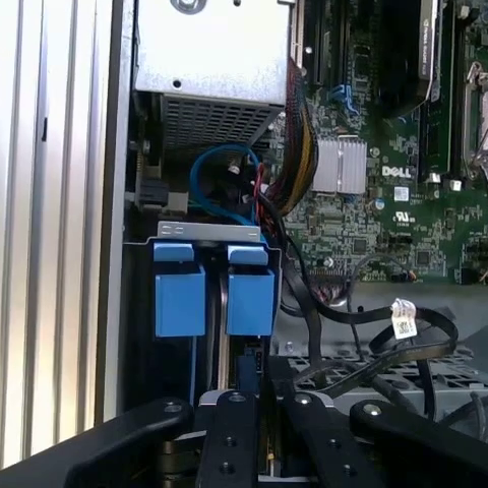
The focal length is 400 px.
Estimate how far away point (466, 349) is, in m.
0.34
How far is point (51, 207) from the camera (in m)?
0.31
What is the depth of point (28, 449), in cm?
30.9
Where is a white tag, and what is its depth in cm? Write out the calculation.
Position in the image: (403, 317)
Endpoints: (402, 299), (405, 337)
Size in pixels = √((405 − 402)² + (337 − 299)²) = 38 px
Real size ≈ 2.0 cm
Depth = focal length × real size ÷ size in pixels = 400 × 2.0 ÷ 38 = 21.1 cm
